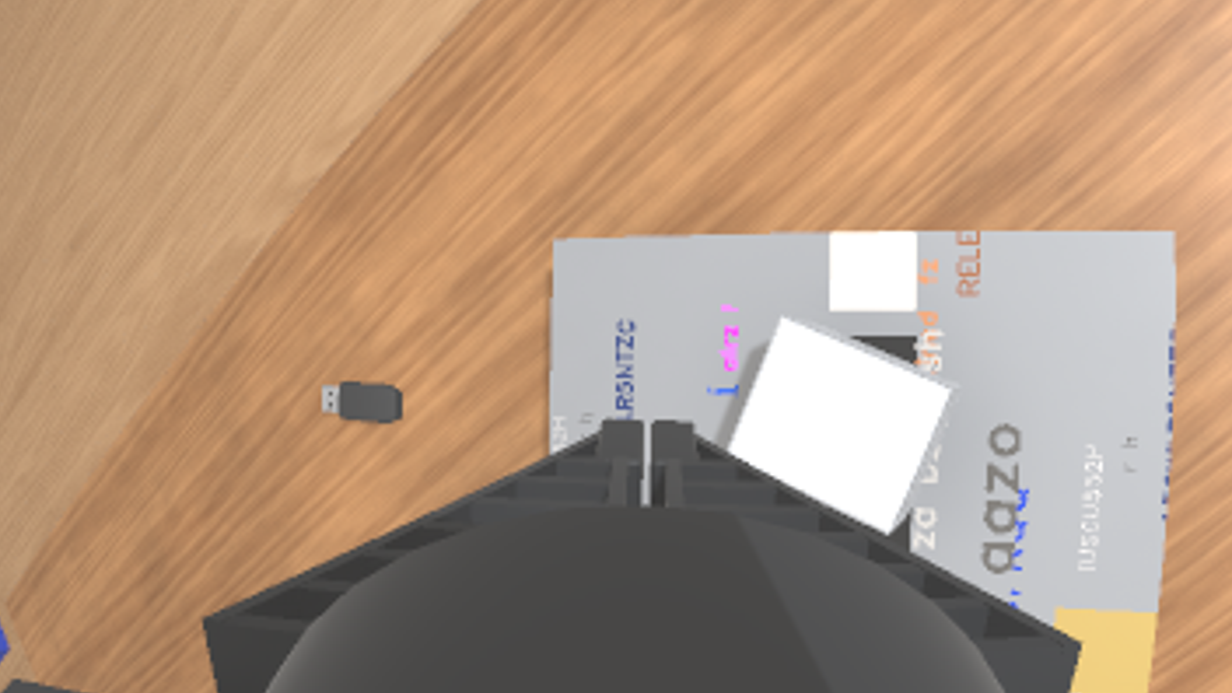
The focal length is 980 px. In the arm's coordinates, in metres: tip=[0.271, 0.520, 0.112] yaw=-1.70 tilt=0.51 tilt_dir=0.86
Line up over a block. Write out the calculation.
Block: at (845, 421)
Where the gripper would land: (858, 416)
Offset right in the image ≈ -0.005 m
Offset up in the image ≈ -0.002 m
Image right, in the arm's axes = (cos(yaw), sin(yaw)) = (cos(-1.70), sin(-1.70)) = (-0.129, -0.992)
Image up, in the arm's axes = (-sin(yaw), cos(yaw)) = (0.992, -0.129)
Move = offset right × image right + offset up × image up = -0.005 × (-0.129, -0.992) + (-0.002) × (0.992, -0.129) = (-0.001, 0.005) m
Goal = tip + move = (0.271, 0.520) + (-0.001, 0.005) = (0.270, 0.525) m
Length of the move = √((-0.001)² + 0.005²) = 0.005 m
Already lined up (within 0.02 m)? 0.005 < 0.02, so yes
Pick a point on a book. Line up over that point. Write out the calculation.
Book: at (967, 313)
Where the gripper would land: (858, 416)
Offset right in the image ≈ 0.027 m
Offset up in the image ≈ 0.032 m
Image right, in the arm's axes = (cos(yaw), sin(yaw)) = (cos(-1.70), sin(-1.70)) = (-0.129, -0.992)
Image up, in the arm's axes = (-sin(yaw), cos(yaw)) = (0.992, -0.129)
Move = offset right × image right + offset up × image up = 0.027 × (-0.129, -0.992) + 0.032 × (0.992, -0.129) = (0.028, -0.031) m
Goal = tip + move = (0.271, 0.520) + (0.028, -0.031) = (0.299, 0.489) m
Length of the move = √(0.028² + (-0.031)²) = 0.042 m
Already lined up (within 0.02 m)? 0.042 ≥ 0.02, so no
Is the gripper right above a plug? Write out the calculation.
Plug: at (362, 400)
Where the gripper would land: (858, 416)
Offset right in the image ≈ -0.237 m
Offset up in the image ≈ -0.010 m
Image right, in the arm's axes = (cos(yaw), sin(yaw)) = (cos(-1.70), sin(-1.70)) = (-0.129, -0.992)
Image up, in the arm's axes = (-sin(yaw), cos(yaw)) = (0.992, -0.129)
Move = offset right × image right + offset up × image up = -0.237 × (-0.129, -0.992) + (-0.010) × (0.992, -0.129) = (0.021, 0.236) m
Goal = tip + move = (0.271, 0.520) + (0.021, 0.236) = (0.292, 0.756) m
Length of the move = √(0.021² + 0.236²) = 0.237 m
Lined up (within 0.02 m)? 0.237 ≥ 0.02, so no
